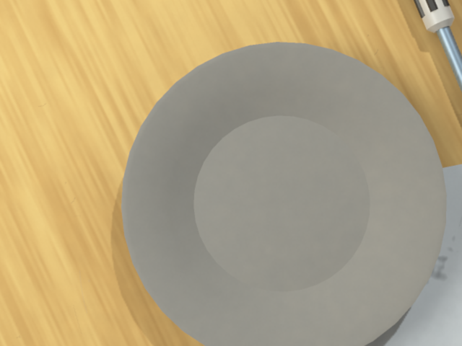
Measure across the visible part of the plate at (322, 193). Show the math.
Physical size ≈ 17.1 cm
Edges: (122, 193), (445, 193)
Apparent size = 445 - 122 = 323 px
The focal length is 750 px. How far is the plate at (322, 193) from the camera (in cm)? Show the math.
Distance from the camera = focal length × physical size / apparent size = 750 × 17.1 / 323 = 39.7 cm
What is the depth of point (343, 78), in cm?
40.3
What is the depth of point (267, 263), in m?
0.407
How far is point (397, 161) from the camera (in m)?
0.404
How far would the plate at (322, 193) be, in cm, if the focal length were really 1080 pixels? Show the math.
Distance from the camera = focal length × physical size / apparent size = 1080 × 17.1 / 323 = 57.2 cm
